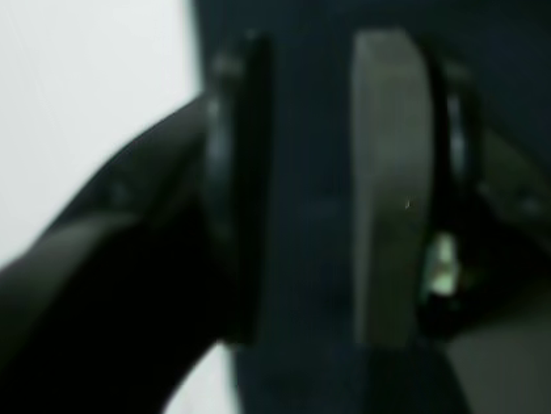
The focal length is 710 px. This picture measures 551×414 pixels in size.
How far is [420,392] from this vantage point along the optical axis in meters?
0.17

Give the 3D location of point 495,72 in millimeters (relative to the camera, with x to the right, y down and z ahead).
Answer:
(50, -30, 157)

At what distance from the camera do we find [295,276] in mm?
194

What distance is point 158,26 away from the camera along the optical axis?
0.22 m

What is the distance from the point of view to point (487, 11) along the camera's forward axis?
0.517ft

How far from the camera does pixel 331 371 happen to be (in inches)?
7.47

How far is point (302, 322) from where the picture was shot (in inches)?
7.66

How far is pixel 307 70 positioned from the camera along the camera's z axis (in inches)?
7.28

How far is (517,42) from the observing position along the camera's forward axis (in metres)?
0.15

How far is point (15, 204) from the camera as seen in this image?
0.26m
